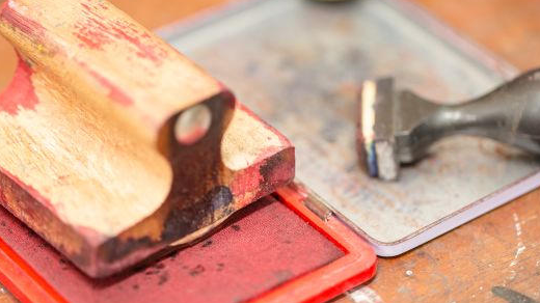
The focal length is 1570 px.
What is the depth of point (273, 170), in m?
0.465
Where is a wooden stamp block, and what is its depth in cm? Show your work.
Location: (110, 135)
Endpoints: (14, 82), (247, 203)
Size in the image = sqrt((247 - 14)^2 + (203 - 82)^2) = 263 px
Physical size ≈ 7.6 cm
Depth = focal length * physical size / size in the image = 1570 * 7.6 / 263 = 45.4 cm
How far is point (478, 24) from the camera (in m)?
0.580
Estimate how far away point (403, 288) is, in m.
0.463
